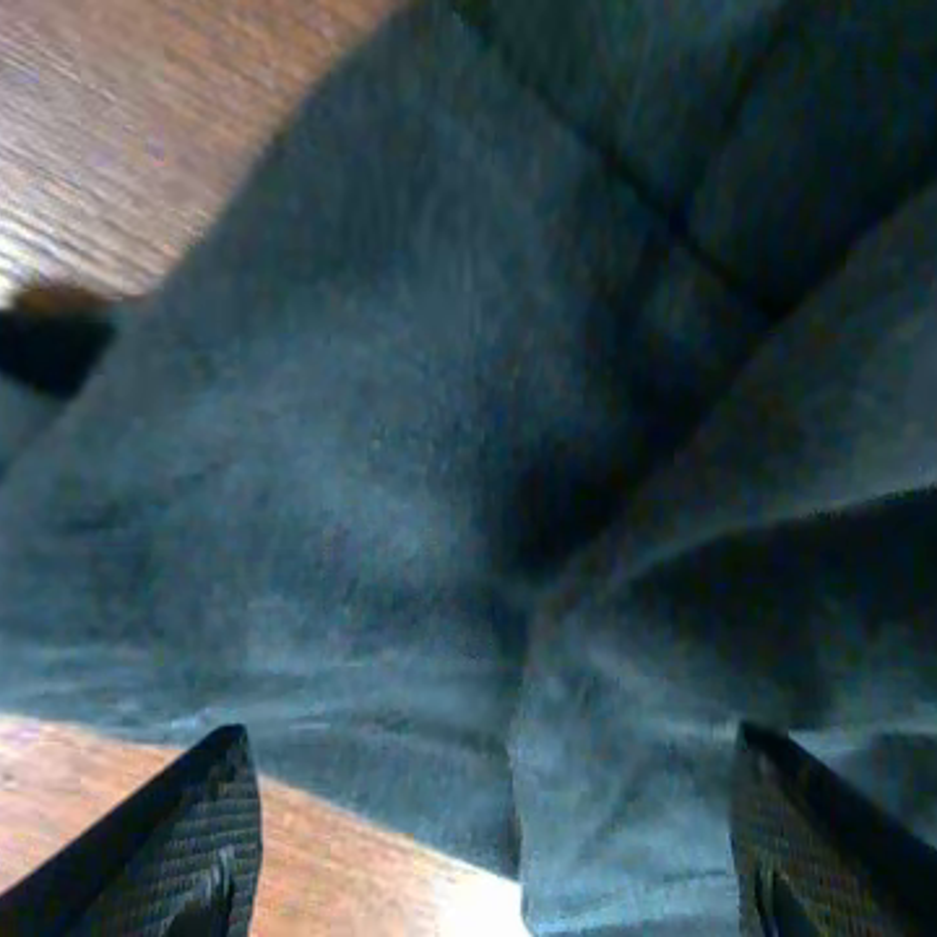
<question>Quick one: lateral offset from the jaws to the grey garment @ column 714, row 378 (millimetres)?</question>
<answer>right by 25</answer>
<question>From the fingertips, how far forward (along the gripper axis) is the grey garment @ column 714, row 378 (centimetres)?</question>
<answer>2.2</answer>
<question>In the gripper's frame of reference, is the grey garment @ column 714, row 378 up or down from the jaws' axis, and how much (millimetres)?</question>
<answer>up by 39</answer>
